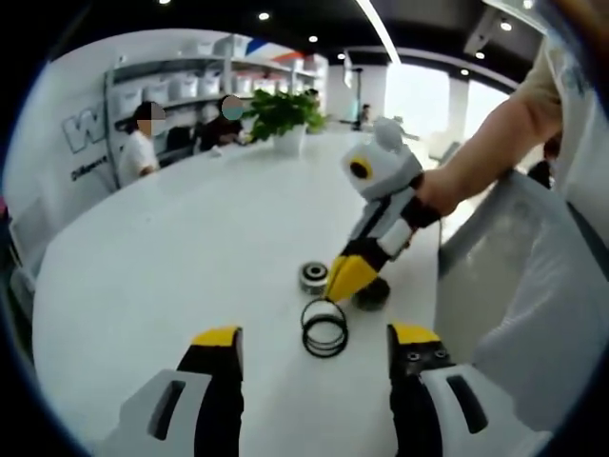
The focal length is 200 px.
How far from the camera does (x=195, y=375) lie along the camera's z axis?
5.4 cm

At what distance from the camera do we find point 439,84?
3.227 m

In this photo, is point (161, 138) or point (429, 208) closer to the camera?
point (429, 208)

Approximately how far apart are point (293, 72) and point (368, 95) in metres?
2.580

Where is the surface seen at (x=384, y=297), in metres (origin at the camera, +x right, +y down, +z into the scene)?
(0.081, 0.070, 0.203)

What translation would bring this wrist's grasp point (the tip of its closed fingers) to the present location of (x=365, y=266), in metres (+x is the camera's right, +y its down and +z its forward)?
(0.045, -0.030, 0.058)

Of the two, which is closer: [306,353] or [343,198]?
[306,353]

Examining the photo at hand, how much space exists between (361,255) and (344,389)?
126 mm

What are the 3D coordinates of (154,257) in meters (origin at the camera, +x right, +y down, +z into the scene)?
(-0.274, 0.042, 0.274)

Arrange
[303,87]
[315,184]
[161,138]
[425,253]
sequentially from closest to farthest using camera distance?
[425,253], [315,184], [161,138], [303,87]

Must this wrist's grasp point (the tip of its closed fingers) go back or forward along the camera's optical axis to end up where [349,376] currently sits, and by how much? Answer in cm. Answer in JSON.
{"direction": "forward", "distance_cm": 3.3}

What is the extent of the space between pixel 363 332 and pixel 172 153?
2.252m

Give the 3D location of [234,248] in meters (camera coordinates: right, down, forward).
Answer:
(-0.120, 0.023, 0.302)

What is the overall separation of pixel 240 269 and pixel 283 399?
178mm

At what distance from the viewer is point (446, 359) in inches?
2.37

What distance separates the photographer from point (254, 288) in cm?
23.7

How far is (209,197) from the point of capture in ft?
1.537

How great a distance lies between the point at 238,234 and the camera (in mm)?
332

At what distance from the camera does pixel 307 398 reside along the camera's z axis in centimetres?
13.2

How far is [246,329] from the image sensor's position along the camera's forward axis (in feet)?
0.620

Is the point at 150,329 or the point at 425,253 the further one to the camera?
the point at 425,253

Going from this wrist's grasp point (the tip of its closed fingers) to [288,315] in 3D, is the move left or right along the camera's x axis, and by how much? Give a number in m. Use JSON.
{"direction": "left", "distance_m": 0.028}

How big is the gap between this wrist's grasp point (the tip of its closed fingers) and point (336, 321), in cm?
9.2

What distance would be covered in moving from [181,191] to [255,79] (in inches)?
108.19

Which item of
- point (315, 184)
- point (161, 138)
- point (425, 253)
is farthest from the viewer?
point (161, 138)

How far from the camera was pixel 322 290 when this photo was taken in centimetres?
22.8

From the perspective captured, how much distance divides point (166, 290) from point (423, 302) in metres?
0.343
